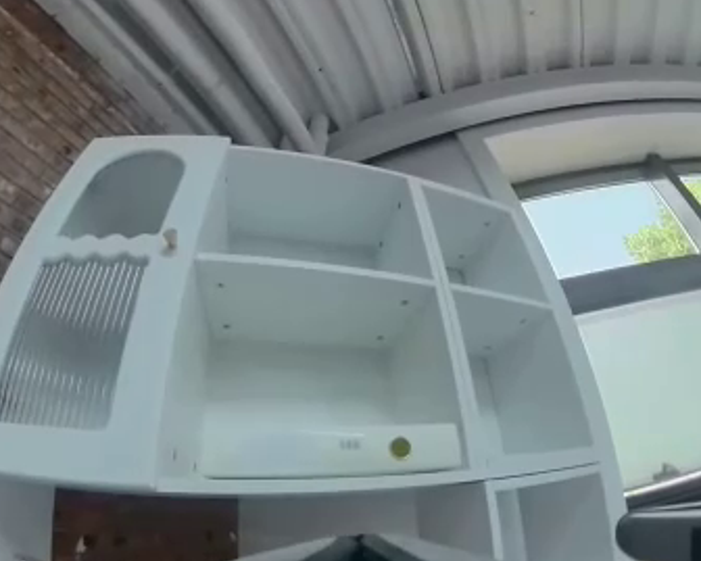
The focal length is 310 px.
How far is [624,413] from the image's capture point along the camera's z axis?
875mm

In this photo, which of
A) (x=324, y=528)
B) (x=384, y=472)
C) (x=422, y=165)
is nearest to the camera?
(x=384, y=472)

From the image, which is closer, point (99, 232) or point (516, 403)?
point (99, 232)

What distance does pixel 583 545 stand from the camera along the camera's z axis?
1.157ft

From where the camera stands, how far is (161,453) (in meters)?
0.265

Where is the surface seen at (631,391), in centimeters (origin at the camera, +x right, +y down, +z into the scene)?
(106.7, 34.3, 90.7)

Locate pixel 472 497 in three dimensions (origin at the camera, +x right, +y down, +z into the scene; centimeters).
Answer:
(17.3, 28.7, 34.4)

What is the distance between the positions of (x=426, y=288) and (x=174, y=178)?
470 millimetres

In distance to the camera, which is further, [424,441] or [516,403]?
[516,403]

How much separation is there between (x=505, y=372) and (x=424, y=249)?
36.5 cm

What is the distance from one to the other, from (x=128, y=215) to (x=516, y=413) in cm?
84.1

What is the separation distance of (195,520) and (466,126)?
5.981 ft

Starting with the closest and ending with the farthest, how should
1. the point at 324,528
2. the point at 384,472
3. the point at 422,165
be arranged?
the point at 384,472 → the point at 324,528 → the point at 422,165

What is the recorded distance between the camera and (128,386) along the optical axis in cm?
28.3

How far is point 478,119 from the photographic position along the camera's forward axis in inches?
54.02

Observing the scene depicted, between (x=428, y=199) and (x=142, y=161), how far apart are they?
593 mm

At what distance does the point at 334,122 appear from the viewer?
157.6 cm

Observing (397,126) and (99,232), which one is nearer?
(99,232)

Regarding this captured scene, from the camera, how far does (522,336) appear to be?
652 millimetres

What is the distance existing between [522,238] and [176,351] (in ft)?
2.430

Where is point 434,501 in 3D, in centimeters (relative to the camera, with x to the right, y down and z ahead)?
(14.5, 35.5, 42.1)

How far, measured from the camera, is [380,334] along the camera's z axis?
0.637 m

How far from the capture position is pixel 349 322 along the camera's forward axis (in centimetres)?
59.0
